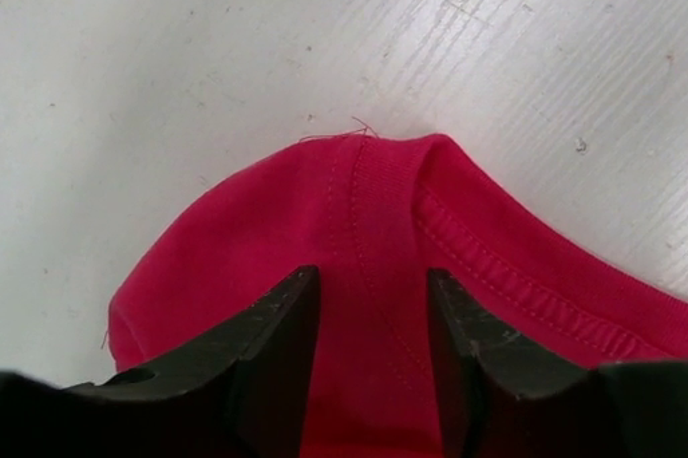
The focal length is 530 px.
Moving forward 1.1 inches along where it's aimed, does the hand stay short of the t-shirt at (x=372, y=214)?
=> No.
